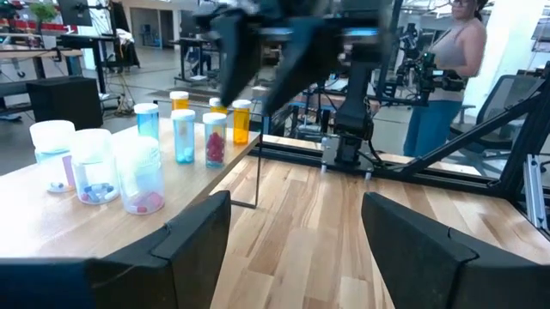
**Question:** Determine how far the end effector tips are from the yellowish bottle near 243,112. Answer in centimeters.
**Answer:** Around 30.5 cm, I'd say.

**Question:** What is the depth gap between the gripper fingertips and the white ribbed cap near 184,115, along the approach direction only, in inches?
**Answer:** Still 8.6 in.

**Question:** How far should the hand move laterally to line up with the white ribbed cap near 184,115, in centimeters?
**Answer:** I'd say 11.7 cm to the left.

